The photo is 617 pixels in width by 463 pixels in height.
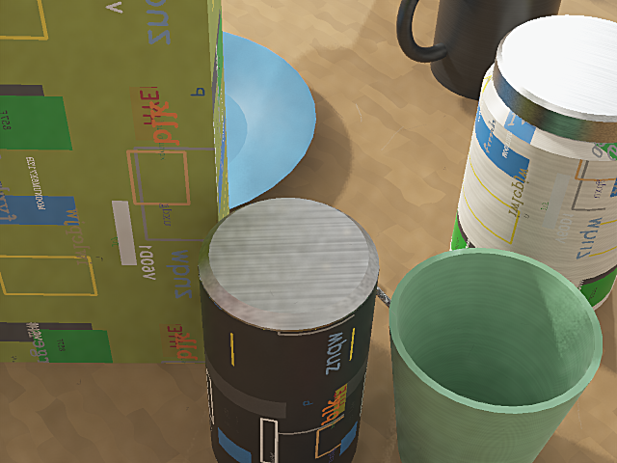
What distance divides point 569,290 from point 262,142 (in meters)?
0.24

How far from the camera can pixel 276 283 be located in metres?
0.33

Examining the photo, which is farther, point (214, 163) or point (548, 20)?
point (548, 20)

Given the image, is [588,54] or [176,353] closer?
[588,54]

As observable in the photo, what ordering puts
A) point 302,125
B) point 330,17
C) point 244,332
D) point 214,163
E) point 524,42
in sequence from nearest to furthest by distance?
1. point 244,332
2. point 214,163
3. point 524,42
4. point 302,125
5. point 330,17

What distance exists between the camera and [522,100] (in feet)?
1.30

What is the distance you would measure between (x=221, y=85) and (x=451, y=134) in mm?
231

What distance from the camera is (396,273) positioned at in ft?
1.63

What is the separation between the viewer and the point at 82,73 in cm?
33.0

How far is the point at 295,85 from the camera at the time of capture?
1.929 ft

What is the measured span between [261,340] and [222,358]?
2.8 centimetres

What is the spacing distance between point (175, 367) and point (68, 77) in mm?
169

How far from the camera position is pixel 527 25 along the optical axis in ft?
1.41

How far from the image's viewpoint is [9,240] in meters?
0.39

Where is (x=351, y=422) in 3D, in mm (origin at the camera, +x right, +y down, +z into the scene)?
(18, 78, 380)

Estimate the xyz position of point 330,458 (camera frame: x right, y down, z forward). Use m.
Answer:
(0.009, 0.094, 0.384)

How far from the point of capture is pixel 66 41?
0.32m
